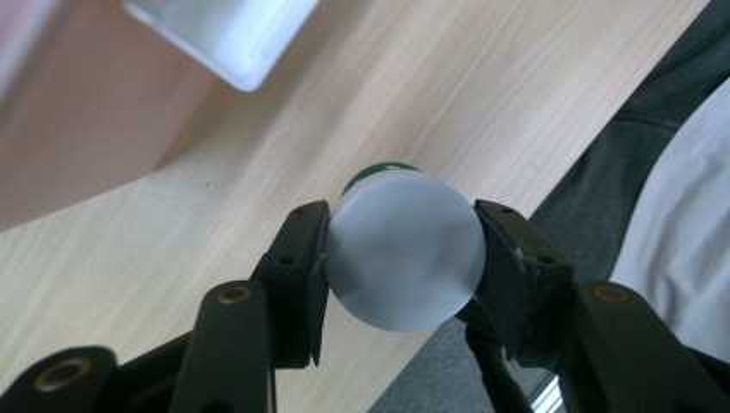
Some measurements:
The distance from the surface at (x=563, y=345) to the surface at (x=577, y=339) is 6 mm.
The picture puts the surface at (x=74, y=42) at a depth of 72 mm.
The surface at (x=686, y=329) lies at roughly 277 mm from the camera.
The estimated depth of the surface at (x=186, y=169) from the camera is 194 mm.
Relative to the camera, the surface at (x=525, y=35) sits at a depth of 201 mm.
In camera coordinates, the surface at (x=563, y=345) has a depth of 73 mm.
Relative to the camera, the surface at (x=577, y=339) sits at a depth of 68 mm.
